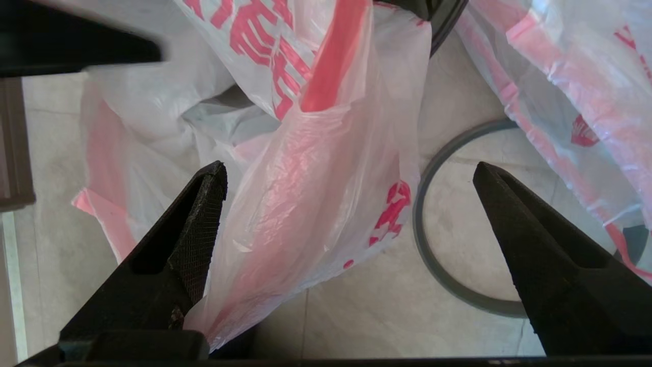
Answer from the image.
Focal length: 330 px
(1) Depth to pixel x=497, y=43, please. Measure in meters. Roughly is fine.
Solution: 0.34 meters or so.
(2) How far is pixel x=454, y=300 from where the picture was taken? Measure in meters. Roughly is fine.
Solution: 0.47 meters, roughly.
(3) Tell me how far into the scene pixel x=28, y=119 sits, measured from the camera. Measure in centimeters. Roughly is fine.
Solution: I'd say 61 centimeters.
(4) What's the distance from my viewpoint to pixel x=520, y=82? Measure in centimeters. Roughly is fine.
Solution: The depth is 34 centimeters.
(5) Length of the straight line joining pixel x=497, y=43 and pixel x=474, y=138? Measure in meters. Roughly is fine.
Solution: It comes to 0.12 meters.
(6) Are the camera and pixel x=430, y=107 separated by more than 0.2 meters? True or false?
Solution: true
